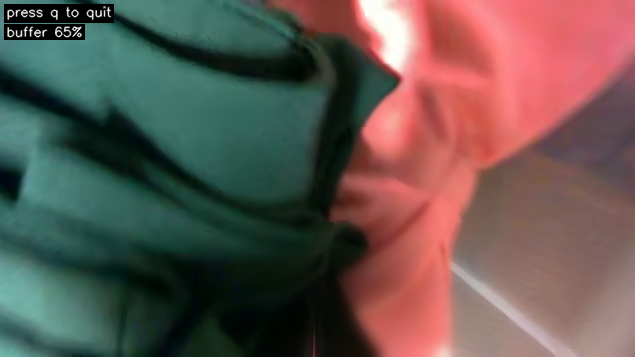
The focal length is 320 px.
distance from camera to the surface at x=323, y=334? 5.9 cm
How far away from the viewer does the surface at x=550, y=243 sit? 18.1 cm
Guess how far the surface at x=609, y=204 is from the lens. 17.7 cm
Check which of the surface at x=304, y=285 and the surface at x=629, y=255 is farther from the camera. the surface at x=629, y=255
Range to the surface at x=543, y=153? 16.7 cm
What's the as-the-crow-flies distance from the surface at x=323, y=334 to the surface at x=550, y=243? 18.0 cm
